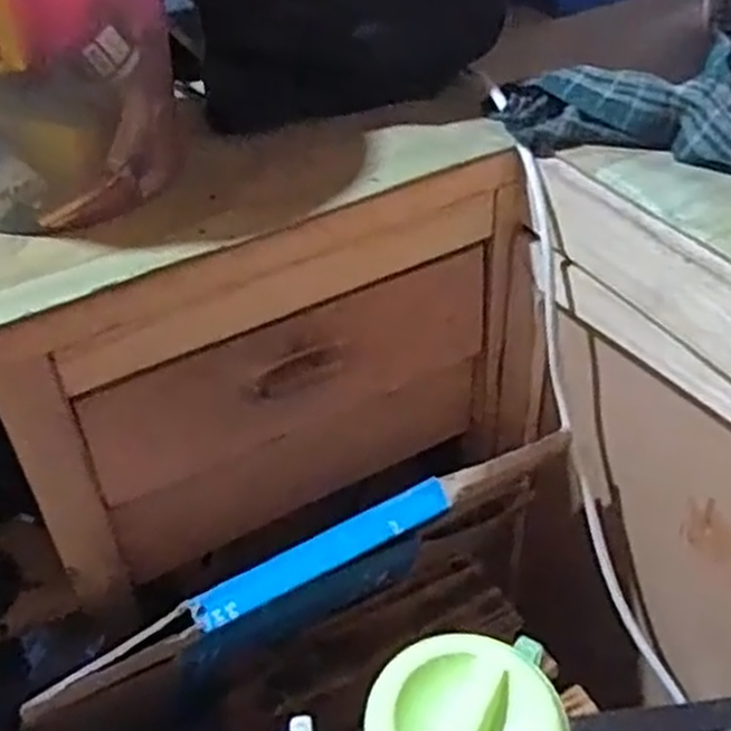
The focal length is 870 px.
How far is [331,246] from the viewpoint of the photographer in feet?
2.491

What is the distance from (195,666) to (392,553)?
8.40 inches

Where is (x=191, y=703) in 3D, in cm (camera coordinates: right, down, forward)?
(-16.3, 31.4, 82.5)

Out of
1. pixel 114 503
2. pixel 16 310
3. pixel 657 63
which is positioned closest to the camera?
pixel 16 310

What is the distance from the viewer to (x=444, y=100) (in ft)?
2.956

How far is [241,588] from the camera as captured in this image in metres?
0.719

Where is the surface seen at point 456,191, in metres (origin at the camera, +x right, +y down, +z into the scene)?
(0.081, -0.157, 0.788)

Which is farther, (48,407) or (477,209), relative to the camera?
(477,209)

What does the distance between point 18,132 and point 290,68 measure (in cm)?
28.0

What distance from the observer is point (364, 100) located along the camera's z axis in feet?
2.927

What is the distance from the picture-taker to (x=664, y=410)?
0.808 metres

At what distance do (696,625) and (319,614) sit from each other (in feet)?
1.157

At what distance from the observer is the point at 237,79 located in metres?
0.829

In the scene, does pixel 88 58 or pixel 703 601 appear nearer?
pixel 88 58

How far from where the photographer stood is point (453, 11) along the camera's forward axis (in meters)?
0.877

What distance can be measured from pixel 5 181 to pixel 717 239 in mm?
568

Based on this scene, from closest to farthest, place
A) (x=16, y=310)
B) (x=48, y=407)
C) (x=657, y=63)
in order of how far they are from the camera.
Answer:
(x=16, y=310), (x=48, y=407), (x=657, y=63)

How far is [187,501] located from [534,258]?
413 mm

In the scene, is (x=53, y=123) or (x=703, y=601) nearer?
(x=53, y=123)

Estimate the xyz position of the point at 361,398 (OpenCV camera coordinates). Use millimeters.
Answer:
(-5, 33, 918)

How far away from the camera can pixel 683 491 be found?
0.821m

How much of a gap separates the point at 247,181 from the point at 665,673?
2.016 ft

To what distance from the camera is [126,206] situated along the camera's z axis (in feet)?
2.435
